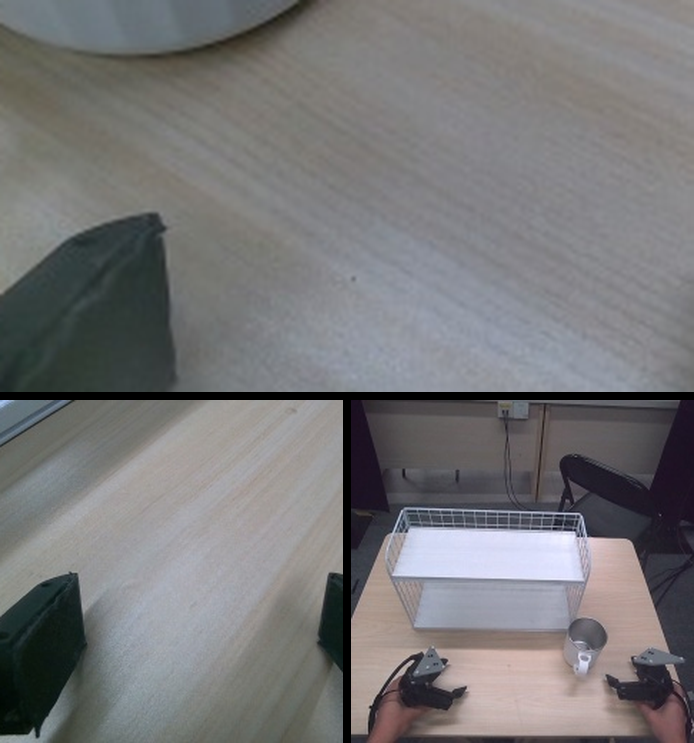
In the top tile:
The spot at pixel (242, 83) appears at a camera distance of 12.7 cm.
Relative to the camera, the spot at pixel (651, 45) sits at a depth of 12.6 cm.
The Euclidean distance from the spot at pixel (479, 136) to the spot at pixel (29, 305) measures 7.4 cm.
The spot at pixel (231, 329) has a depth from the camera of 10.5 cm.
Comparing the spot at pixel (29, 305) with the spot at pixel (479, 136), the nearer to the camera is the spot at pixel (29, 305).
